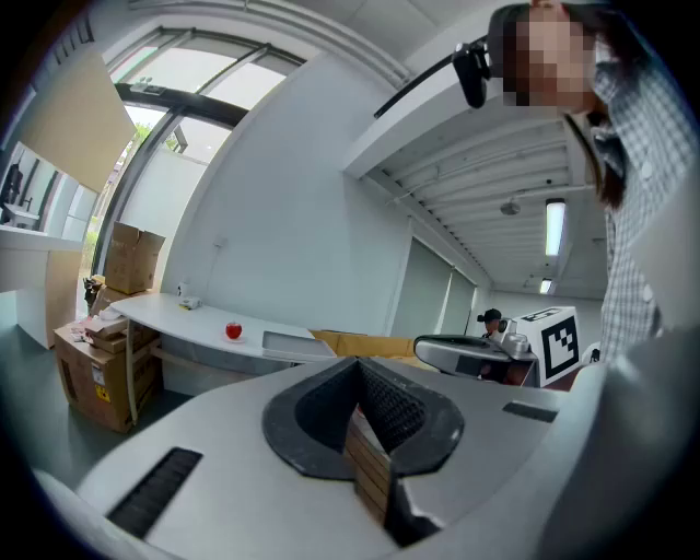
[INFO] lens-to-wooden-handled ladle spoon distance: no wooden-handled ladle spoon visible
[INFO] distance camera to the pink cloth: not in the image
[INFO] farther from lens, the point at (315, 141) or the point at (432, 177): the point at (432, 177)
